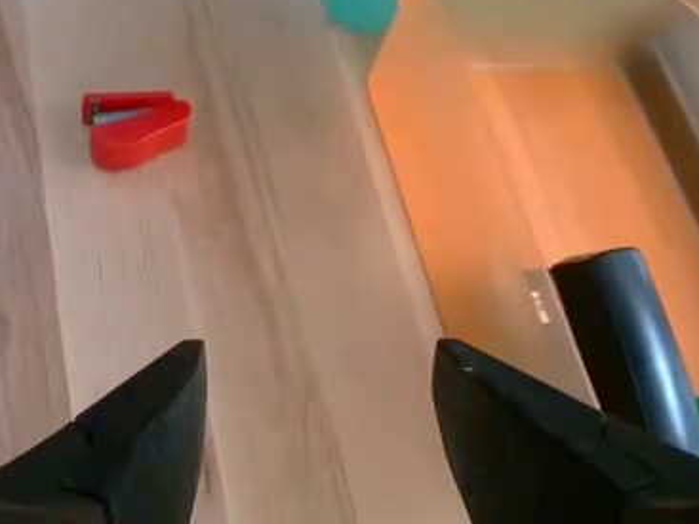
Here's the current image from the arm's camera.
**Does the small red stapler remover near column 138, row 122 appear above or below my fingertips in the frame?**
The small red stapler remover near column 138, row 122 appears above the fingertips in the frame.

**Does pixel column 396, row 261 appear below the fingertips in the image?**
No.

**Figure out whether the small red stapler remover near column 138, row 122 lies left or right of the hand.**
The side of the gripper that the small red stapler remover near column 138, row 122 is on is the left.

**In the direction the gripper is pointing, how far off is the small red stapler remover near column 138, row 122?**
Moving straight along its axis, the tool tip reaches the level of the small red stapler remover near column 138, row 122 after 5.2 in.

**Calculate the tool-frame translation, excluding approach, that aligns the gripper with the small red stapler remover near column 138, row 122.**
In gripper coordinates, pointing the fingers straight at the small red stapler remover near column 138, row 122 calls for a shift of 2.3 in left and 0.9 in up.

